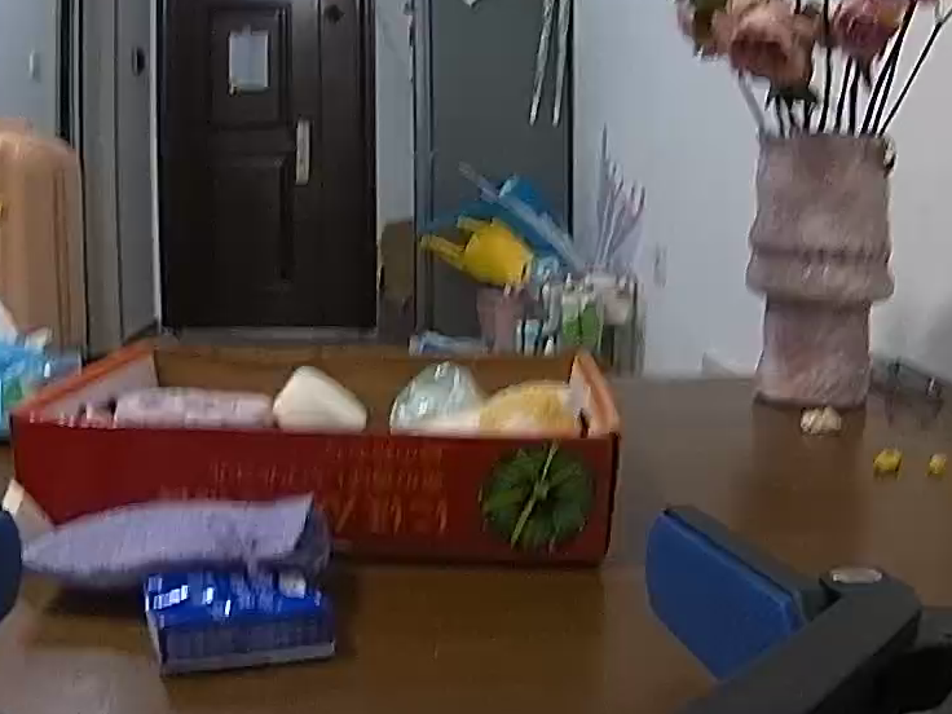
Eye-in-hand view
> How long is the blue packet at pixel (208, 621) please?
roughly 0.076 m
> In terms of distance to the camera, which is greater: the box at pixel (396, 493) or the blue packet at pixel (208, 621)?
the box
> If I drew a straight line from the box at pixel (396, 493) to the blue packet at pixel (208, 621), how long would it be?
roughly 0.136 m
